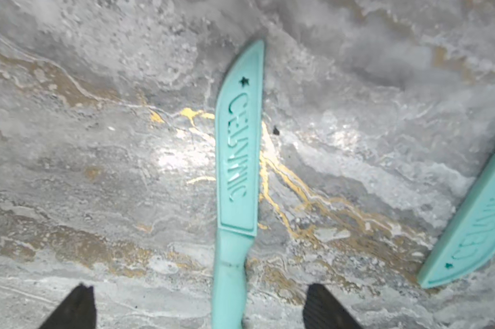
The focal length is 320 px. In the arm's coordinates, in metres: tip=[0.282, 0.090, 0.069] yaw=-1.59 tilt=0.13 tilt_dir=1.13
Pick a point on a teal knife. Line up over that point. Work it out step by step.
Teal knife: pixel (238, 108)
Where the gripper would land: (219, 186)
Error right in the picture ≈ 0.007 m
Error up in the picture ≈ 0.036 m
Picture right, in the arm's axes = (cos(yaw), sin(yaw)) = (cos(-1.59), sin(-1.59)) = (-0.019, -1.000)
Picture up, in the arm's axes = (-sin(yaw), cos(yaw)) = (1.000, -0.019)
Move = error right × picture right + error up × picture up = 0.007 × (-0.019, -1.000) + 0.036 × (1.000, -0.019) = (0.036, -0.008) m
Goal = tip + move = (0.282, 0.090) + (0.036, -0.008) = (0.318, 0.082) m
Length of the move = √(0.036² + (-0.008)²) = 0.037 m
Lined up before the move (within 0.02 m)? 0.037 ≥ 0.02, so no
